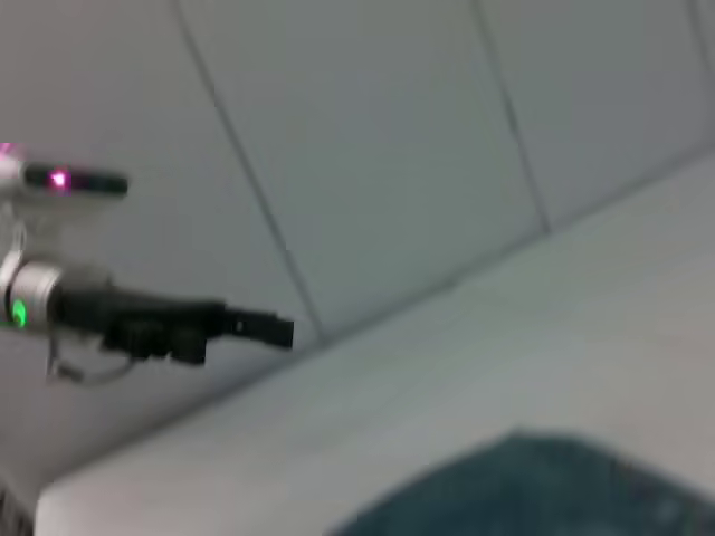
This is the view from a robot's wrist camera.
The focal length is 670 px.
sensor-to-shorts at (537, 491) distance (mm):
462
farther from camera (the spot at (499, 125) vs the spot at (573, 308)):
spot at (499, 125)
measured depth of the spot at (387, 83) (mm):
896
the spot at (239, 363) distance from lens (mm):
904
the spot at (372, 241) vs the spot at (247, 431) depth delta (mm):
157
